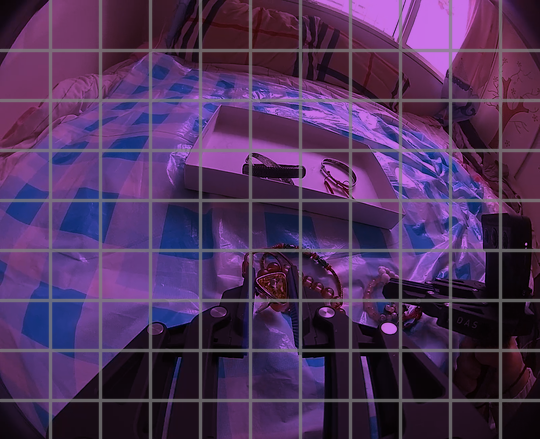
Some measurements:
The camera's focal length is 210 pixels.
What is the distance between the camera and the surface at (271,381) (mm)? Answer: 101 millimeters
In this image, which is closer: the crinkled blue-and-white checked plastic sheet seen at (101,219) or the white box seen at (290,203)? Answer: The crinkled blue-and-white checked plastic sheet
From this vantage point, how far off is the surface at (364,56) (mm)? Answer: 697 millimeters
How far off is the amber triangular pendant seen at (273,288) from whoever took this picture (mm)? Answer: 126 millimeters
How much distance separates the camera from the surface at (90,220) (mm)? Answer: 147 millimeters
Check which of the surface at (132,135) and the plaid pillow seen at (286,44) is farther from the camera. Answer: The plaid pillow seen at (286,44)
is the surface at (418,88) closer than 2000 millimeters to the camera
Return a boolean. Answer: True
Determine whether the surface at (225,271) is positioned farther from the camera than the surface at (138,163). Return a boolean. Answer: False
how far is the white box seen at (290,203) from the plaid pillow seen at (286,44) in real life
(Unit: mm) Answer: 807 millimeters
